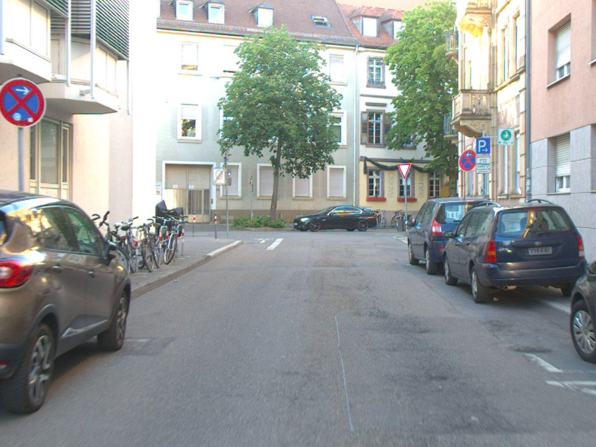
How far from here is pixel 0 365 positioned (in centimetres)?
564

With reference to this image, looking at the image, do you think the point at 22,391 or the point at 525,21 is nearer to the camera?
the point at 22,391

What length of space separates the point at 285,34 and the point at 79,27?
38.8 m

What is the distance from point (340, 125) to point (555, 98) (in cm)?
3570

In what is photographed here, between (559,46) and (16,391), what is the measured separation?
18.0 metres

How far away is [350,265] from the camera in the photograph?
19.9m

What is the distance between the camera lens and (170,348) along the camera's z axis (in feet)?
28.4

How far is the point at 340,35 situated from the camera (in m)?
56.2

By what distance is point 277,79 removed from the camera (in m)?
44.5

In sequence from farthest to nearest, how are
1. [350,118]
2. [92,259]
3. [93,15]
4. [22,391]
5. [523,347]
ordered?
[350,118]
[93,15]
[523,347]
[92,259]
[22,391]

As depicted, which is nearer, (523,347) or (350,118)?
(523,347)

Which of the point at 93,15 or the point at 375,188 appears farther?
the point at 375,188

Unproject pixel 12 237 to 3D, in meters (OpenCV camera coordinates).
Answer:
(-2.09, 0.09, 5.97)

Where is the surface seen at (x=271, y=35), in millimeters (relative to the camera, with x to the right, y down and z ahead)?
(-1566, -10739, 47534)

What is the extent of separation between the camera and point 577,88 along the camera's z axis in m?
18.3

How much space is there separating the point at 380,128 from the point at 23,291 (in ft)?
170

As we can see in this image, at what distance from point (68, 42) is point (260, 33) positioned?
37973 mm

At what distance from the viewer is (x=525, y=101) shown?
2314 cm

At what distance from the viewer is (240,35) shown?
5217cm

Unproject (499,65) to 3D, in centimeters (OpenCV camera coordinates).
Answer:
(694, -519, 2703)

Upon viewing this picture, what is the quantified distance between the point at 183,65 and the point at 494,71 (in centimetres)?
2824

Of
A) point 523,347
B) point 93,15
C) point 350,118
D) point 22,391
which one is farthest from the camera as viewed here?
point 350,118

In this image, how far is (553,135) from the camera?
20.9 metres
